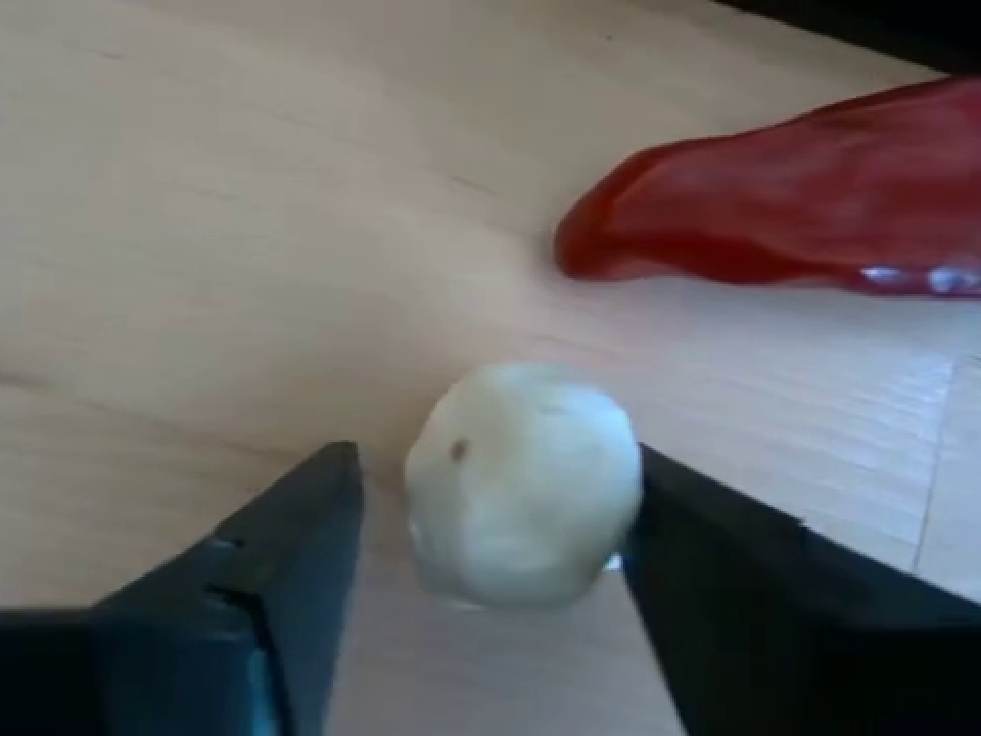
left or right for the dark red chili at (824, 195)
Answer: Right
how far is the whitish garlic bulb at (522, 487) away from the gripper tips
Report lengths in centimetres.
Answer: Roughly 2.4 centimetres
